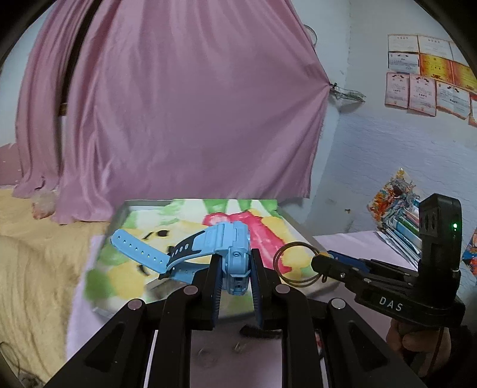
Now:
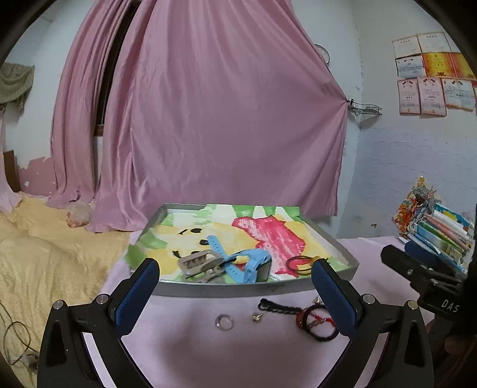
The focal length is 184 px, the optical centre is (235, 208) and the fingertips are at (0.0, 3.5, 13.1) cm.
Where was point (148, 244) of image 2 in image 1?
[110, 260]
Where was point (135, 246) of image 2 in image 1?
[96, 266]
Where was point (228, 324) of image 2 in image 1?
[211, 360]
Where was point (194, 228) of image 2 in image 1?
[160, 230]
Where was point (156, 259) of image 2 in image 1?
[119, 280]
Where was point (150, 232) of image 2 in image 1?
[110, 244]
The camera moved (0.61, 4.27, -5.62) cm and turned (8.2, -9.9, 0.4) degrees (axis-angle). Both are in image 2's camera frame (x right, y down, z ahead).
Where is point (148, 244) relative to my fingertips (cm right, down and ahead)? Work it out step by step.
Same point in image 1: (110, 260)
Lens distortion: too large to triangulate
Depth by eye ≈ 27.1 cm
Right of the camera ≈ -14.1 cm
Down from the camera ≈ 6.0 cm
From the fingertips = (right, down, depth) − fingertips = (-14.1, 6.0, 27.1) − (0.0, 3.5, 13.1) = (-14.1, 2.5, 14.0) cm
Between the fingers? no
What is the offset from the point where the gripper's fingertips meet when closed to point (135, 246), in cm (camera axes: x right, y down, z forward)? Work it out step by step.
Same point in image 1: (96, 266)
Lens distortion: too large to triangulate
Depth by eye ≈ 22.7 cm
Right of the camera ≈ -14.1 cm
Down from the camera ≈ 5.4 cm
From the fingertips = (right, down, depth) − fingertips = (-14.1, 5.4, 22.7) − (0.0, 3.5, 13.1) = (-14.1, 1.9, 9.6) cm
Between the fingers? no
